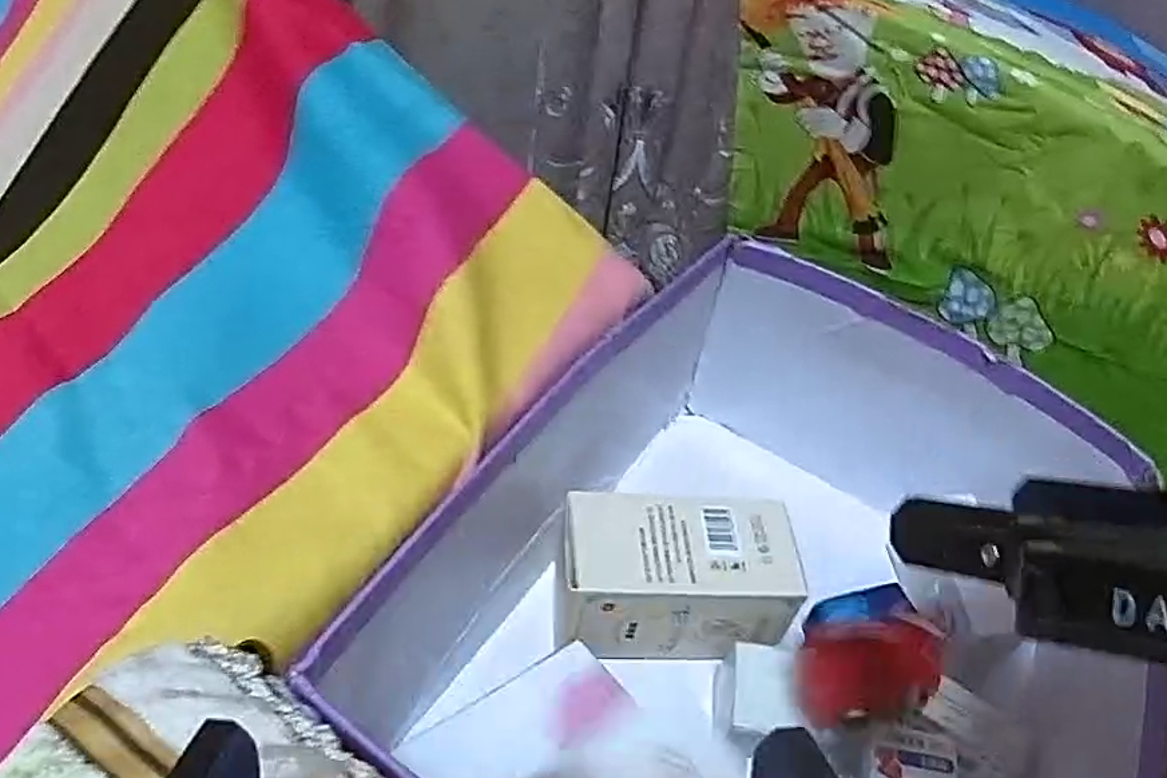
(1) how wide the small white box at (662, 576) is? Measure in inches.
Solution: About 2.6 inches, judging by the image.
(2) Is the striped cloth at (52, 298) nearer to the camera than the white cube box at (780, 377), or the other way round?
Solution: Should be the striped cloth.
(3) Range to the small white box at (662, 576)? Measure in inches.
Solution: That's 12.3 inches.
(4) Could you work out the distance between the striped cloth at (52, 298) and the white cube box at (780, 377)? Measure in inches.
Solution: I get 13.8 inches.
